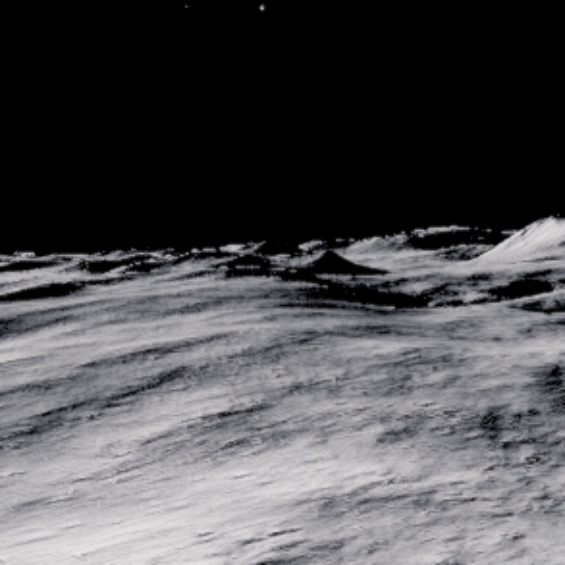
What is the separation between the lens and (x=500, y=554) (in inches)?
805

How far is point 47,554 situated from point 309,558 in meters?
12.4

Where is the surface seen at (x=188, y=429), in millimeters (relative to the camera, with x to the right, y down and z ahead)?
(-7881, 12887, 53078)

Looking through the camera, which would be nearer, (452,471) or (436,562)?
(436,562)

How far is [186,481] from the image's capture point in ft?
127

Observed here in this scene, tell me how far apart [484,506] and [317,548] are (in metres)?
9.00

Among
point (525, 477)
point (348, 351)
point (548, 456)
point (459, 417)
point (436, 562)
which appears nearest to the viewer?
point (436, 562)

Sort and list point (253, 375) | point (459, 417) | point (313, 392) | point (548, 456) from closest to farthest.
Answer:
point (548, 456), point (459, 417), point (313, 392), point (253, 375)

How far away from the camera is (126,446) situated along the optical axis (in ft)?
168

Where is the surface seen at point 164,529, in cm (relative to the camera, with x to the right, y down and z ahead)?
(-540, 1151, 2786)

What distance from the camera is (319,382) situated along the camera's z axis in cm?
6248

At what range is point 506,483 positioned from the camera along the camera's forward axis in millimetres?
30409

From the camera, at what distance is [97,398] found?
69.1 meters

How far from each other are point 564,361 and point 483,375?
10231 millimetres

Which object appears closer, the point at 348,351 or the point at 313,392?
the point at 313,392

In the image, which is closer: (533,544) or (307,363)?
(533,544)

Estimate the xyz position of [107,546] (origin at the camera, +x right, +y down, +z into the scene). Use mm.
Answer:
(-7584, 11620, 26477)

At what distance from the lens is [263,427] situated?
49.8 m

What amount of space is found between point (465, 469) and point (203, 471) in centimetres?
1740

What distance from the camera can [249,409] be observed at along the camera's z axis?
56.2m

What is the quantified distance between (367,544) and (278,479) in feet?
42.7

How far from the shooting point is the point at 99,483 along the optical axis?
42.7 meters

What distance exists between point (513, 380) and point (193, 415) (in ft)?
98.4
